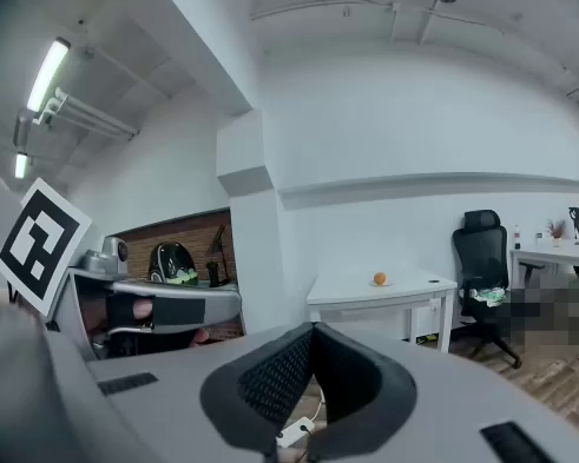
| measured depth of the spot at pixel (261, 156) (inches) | 47.7 |
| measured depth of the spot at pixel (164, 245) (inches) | 51.8 |
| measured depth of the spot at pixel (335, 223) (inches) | 54.5 |
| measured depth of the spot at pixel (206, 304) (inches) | 5.2 |
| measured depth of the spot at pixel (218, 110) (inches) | 49.5 |
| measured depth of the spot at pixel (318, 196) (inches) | 56.2 |
